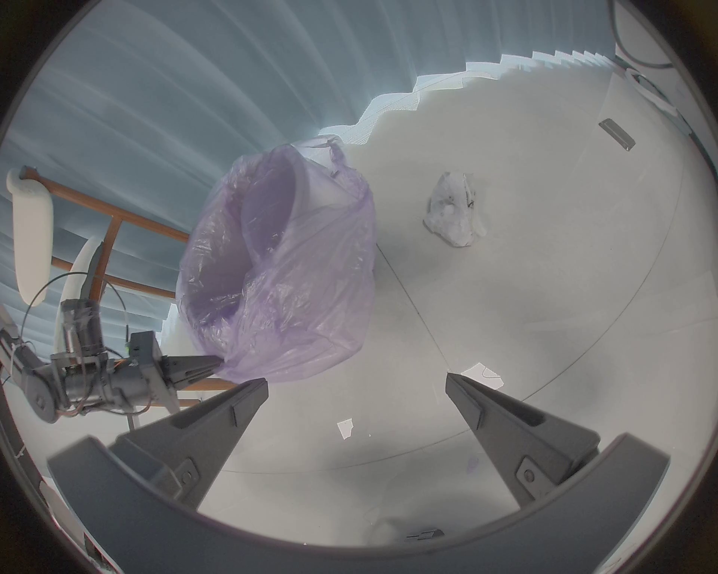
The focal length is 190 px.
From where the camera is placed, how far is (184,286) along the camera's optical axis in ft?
0.581

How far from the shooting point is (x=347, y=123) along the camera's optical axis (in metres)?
0.439

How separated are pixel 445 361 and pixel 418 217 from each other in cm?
26.0

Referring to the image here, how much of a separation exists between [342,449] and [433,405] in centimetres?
19.4

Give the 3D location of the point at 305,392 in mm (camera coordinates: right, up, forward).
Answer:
(-107, -213, 359)

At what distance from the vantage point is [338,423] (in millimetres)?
315

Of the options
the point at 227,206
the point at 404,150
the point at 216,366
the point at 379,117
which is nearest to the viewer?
the point at 216,366

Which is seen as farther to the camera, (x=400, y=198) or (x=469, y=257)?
(x=400, y=198)

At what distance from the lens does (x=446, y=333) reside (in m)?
0.283

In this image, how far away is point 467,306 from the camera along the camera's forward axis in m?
0.278

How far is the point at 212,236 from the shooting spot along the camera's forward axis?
0.654ft

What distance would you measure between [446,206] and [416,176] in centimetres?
13.6

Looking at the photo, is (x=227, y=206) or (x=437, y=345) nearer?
(x=227, y=206)

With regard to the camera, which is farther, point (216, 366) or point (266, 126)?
point (266, 126)

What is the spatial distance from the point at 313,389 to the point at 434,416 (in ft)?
0.753

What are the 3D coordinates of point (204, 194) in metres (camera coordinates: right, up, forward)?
(-0.477, 0.294, 0.463)

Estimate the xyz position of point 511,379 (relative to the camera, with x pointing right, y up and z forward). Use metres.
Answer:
(0.230, -0.137, 0.223)

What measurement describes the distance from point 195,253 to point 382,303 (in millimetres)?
292

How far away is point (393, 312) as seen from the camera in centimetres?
32.6

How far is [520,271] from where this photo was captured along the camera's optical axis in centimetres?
25.1

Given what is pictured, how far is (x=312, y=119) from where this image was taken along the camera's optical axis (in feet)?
1.453

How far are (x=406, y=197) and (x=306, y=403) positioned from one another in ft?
1.532

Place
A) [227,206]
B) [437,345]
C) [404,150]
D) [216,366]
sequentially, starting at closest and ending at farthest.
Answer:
[216,366]
[227,206]
[437,345]
[404,150]
